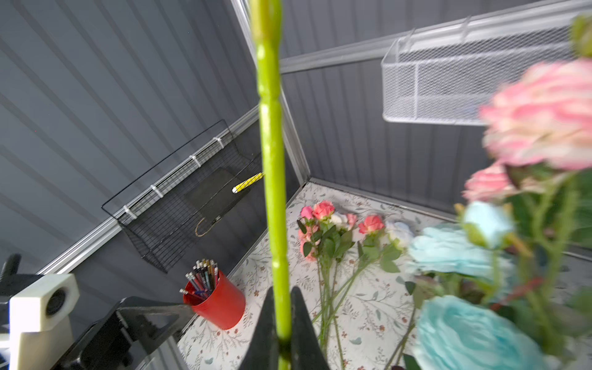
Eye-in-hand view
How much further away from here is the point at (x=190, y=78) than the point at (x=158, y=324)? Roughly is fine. approximately 316 millimetres
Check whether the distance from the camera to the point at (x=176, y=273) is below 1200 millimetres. yes
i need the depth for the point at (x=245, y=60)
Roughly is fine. approximately 666 millimetres
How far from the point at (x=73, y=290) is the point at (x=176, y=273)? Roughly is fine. approximately 514 millimetres
